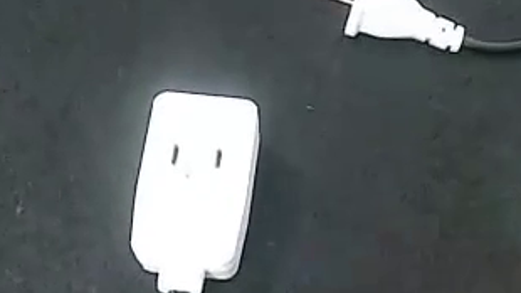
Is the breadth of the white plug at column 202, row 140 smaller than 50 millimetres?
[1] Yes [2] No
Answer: 1
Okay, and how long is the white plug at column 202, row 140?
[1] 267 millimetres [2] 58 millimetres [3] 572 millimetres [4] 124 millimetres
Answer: 2
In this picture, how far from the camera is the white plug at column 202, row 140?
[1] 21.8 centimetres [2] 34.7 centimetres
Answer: 1
